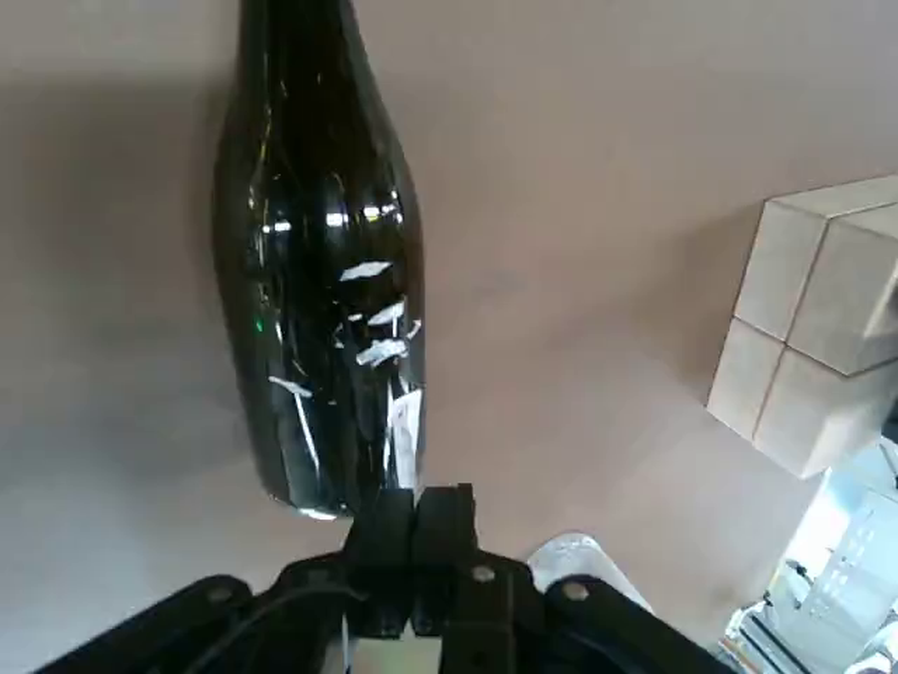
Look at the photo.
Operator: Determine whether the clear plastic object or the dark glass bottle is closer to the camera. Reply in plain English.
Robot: The dark glass bottle is in front.
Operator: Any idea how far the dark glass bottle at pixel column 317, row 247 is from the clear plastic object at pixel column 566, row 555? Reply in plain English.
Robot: Straight line: 39.9 cm.
